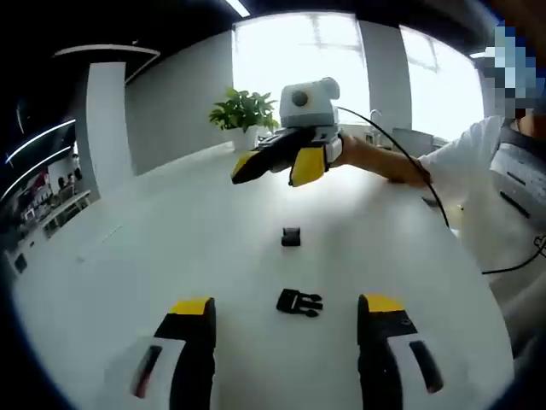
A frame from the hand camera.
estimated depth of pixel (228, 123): 0.839 m
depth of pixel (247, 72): 1.796 m
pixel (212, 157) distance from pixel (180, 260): 0.752 m
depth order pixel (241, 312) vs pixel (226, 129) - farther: Pixel (226, 129)
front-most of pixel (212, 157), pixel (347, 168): Pixel (347, 168)
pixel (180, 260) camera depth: 0.179 m
